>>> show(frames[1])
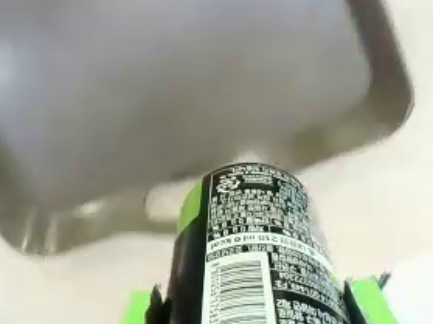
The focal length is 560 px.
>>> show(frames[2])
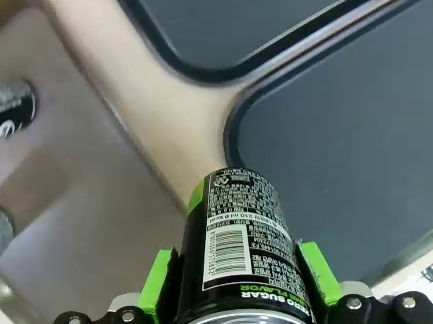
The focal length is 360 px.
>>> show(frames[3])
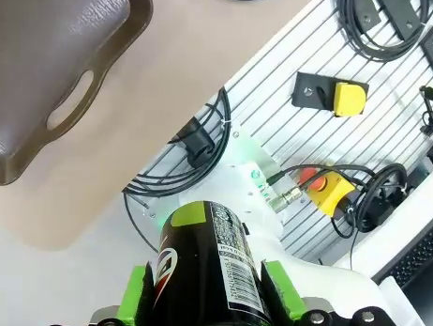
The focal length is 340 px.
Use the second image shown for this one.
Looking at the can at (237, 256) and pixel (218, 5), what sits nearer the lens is the can at (237, 256).
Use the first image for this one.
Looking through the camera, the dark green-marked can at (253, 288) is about twelve centimetres away.
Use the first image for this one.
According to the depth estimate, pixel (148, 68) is thirty-four centimetres from the camera.
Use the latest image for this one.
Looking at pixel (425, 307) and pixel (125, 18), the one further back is pixel (425, 307).
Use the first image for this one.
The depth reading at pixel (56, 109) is thirty-five centimetres.
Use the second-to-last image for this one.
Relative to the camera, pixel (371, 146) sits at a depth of thirty-three centimetres.
